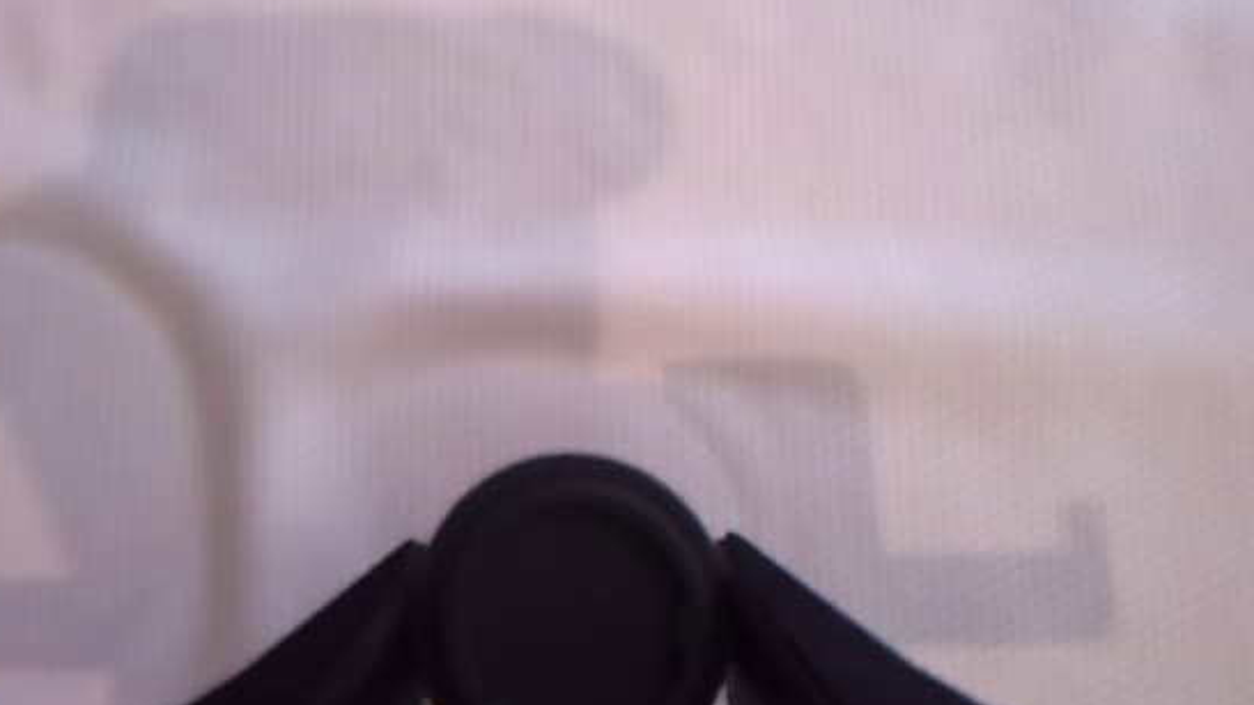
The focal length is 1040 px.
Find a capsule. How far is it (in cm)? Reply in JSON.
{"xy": [577, 621], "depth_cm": 10.9}
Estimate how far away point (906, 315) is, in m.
0.167
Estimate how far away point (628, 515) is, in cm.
11.0
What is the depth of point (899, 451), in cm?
16.3
